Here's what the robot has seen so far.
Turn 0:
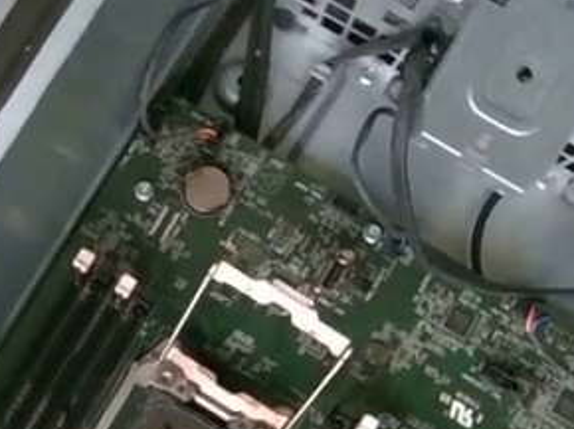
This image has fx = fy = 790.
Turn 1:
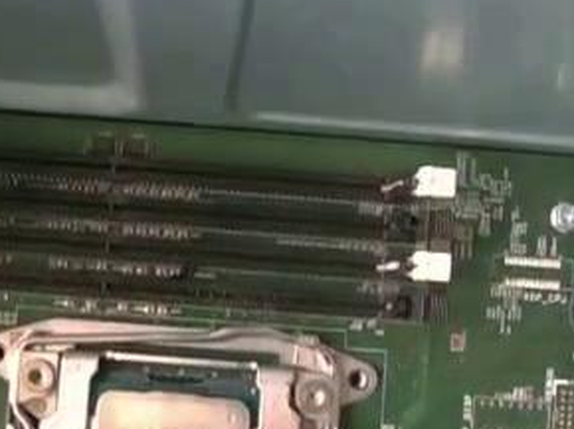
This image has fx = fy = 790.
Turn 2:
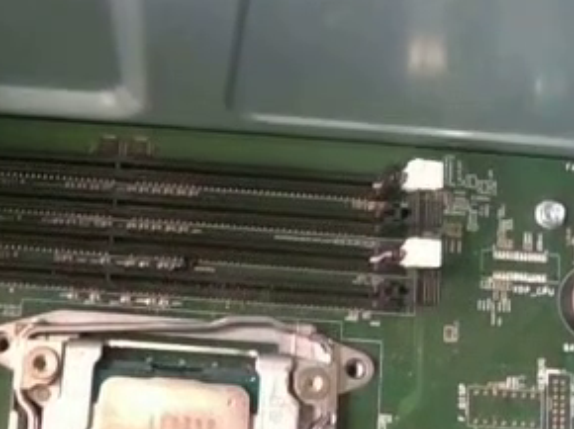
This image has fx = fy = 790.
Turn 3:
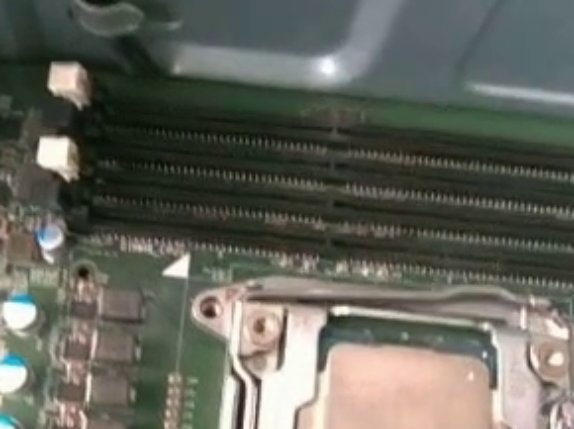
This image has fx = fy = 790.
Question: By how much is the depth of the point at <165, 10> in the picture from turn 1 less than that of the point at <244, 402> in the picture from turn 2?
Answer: 52 mm

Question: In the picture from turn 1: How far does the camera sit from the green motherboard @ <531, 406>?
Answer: roughly 209 mm

